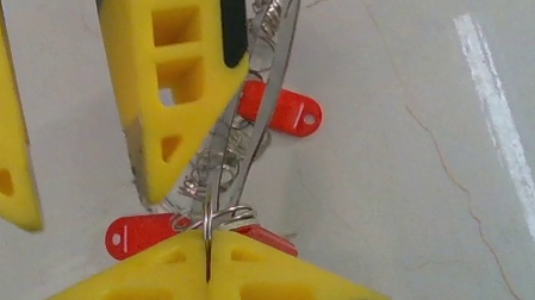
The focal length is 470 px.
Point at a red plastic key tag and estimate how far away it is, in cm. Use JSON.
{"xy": [131, 235], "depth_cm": 23.8}
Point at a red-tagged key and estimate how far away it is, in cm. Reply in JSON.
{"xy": [298, 116], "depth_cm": 24.2}
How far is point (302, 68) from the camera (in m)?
0.26
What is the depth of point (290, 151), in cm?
24.3
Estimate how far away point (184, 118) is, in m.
0.10
